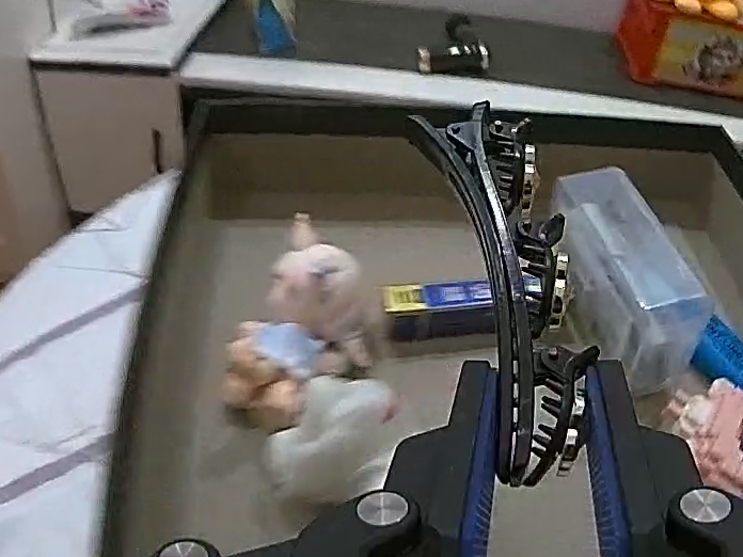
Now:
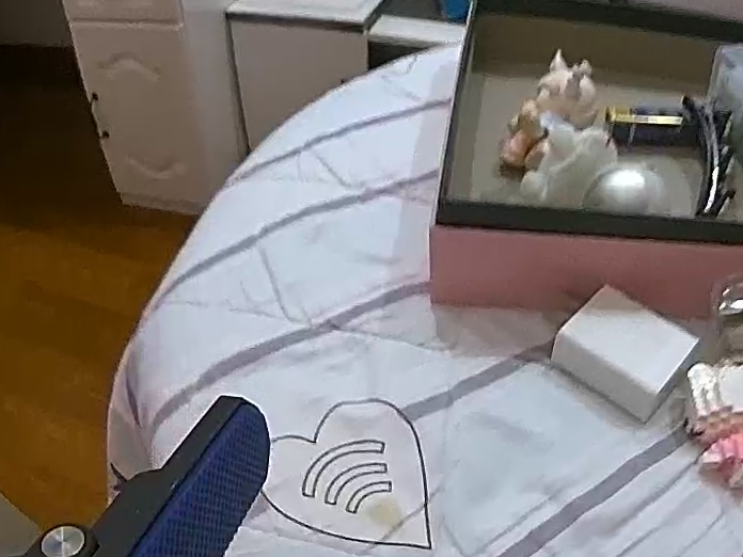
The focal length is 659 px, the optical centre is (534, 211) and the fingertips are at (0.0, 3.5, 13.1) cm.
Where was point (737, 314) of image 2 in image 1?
out of view
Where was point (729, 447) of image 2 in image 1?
out of view
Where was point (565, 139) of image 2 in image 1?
[311, 402]
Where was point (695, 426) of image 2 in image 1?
out of view
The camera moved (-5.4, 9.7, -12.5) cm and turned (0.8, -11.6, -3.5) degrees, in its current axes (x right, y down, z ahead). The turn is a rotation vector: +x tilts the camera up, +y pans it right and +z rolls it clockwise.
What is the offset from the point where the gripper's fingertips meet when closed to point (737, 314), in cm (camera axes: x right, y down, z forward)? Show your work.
Same point in image 1: out of view, so can't triangulate
Depth ≈ 27.8 cm
Right of the camera ≈ 8.9 cm
Down from the camera ≈ 4.5 cm
From the fingertips = (right, down, depth) - fingertips = (8.9, 4.5, 27.8) - (0.0, 3.5, 13.1) = (8.9, 1.0, 14.7) cm
Between the fingers? no
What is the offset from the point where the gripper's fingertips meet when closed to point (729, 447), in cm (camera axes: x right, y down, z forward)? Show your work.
Same point in image 1: out of view, so can't triangulate
Depth ≈ 23.5 cm
Right of the camera ≈ 7.5 cm
Down from the camera ≈ 9.1 cm
From the fingertips = (right, down, depth) - fingertips = (7.5, 9.1, 23.5) - (0.0, 3.5, 13.1) = (7.5, 5.6, 10.4) cm
Between the fingers? no
